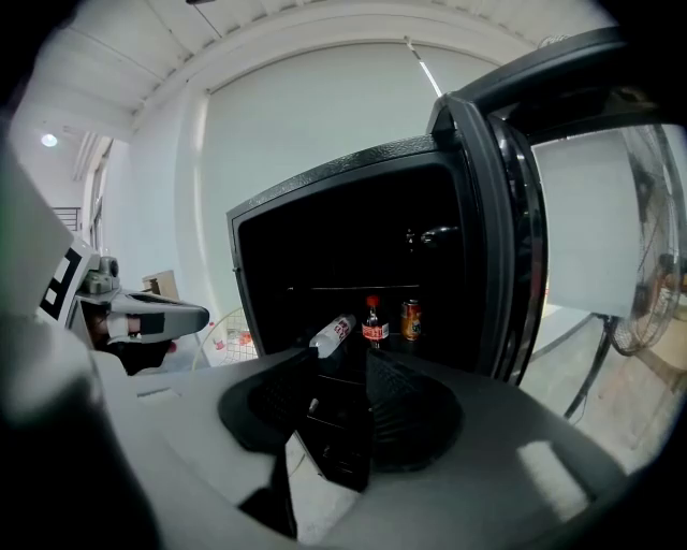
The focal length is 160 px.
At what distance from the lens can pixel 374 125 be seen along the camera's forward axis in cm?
69.6

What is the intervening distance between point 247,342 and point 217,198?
102.1cm

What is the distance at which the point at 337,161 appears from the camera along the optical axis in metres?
0.165

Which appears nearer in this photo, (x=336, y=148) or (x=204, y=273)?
(x=336, y=148)

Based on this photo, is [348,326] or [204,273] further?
[204,273]

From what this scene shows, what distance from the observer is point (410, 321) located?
0.400 meters

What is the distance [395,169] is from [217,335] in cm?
129.7

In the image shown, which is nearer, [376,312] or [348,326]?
[376,312]

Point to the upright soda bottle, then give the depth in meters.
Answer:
[374, 319], 0.339 meters

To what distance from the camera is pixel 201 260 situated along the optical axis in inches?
36.98

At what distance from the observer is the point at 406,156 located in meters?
0.135

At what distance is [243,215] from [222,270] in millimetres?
959

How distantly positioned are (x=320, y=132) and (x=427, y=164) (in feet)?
3.031

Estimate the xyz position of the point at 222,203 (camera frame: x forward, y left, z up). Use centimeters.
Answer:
(88.5, 76.1, 43.9)

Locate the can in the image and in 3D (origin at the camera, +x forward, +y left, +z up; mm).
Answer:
(410, 319), at (398, -186, -128)

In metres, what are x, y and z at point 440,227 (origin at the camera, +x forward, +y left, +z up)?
(0.163, -0.114, 0.049)

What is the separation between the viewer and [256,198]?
228 millimetres

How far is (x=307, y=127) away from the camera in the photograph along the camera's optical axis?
742mm

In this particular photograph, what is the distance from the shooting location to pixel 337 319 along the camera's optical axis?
48.7 cm

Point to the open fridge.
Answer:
[321,236]
